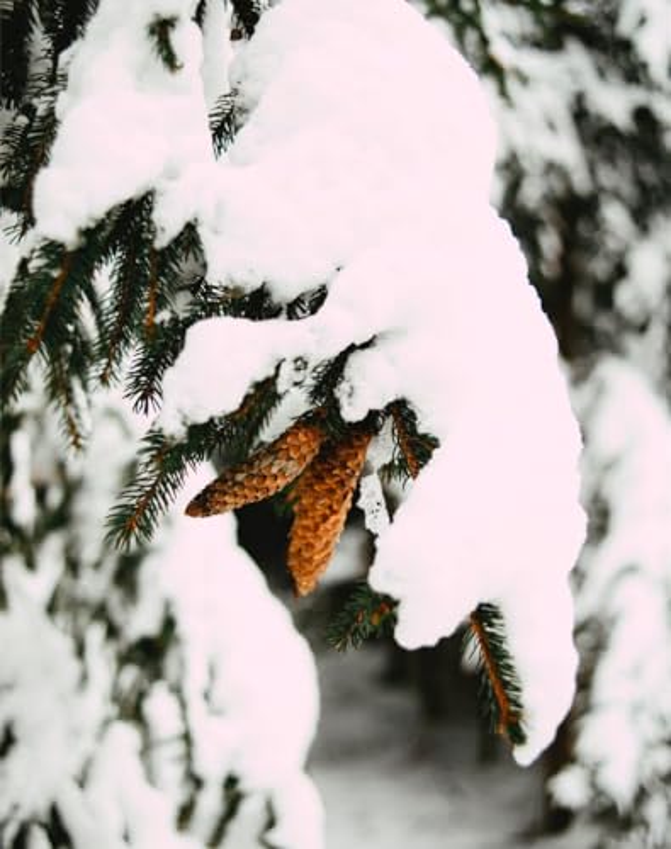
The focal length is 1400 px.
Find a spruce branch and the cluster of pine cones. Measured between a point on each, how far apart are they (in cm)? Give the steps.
Spruce branch: at (179, 464), depth ~ 97.0 cm
Cluster of pine cones: at (306, 496), depth ~ 95.7 cm
Offset across the image ~ 9.1 cm
Depth offset = 97.0 - 95.7 = 1.3 cm
Total distance = sqrt(offset across the image**2 + depth offset**2) = sqrt(9.1**2 + 1.3**2) = 9.2 cm
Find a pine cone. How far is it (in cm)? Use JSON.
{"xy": [323, 506], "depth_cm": 95.4}
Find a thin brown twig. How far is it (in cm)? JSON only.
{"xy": [50, 304], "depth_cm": 99.0}
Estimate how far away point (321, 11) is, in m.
1.133
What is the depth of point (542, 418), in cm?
100.4
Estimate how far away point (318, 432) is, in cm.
96.6
